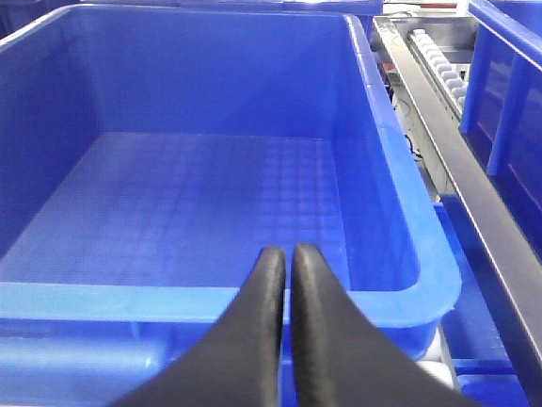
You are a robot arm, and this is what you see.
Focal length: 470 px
**What is the distance that the fingertips are from the empty blue bin seen at 429,267? Reply in plain English.**
About 88 mm straight-line.

**How far ahead of your fingertips is the metal rail seen at 471,200, counting only the way the gripper faces? Reply in plain English.**
Roughly 265 mm ahead of the tips.

**Need the left-right offset of the metal rail seen at 471,200 wrt the fingertips. Reply in plain English.**
From here, 162 mm right.

